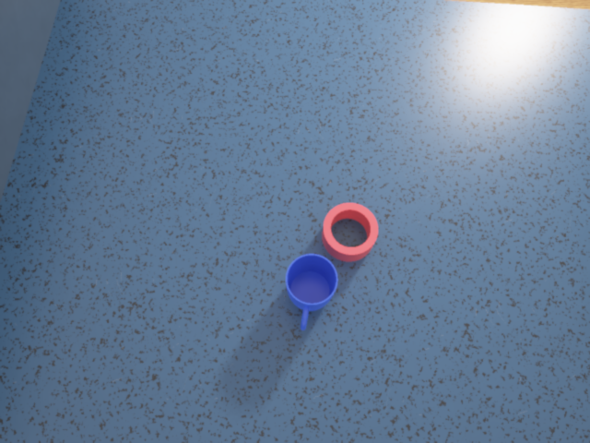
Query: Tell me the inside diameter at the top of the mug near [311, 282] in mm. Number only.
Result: 86
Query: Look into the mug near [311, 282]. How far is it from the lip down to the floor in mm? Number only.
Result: 93
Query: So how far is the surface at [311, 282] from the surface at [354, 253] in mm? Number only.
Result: 102
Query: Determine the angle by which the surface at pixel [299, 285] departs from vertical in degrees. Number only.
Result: 90
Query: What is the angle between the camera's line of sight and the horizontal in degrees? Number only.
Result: 70
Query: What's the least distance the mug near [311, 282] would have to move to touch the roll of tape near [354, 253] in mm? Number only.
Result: 37
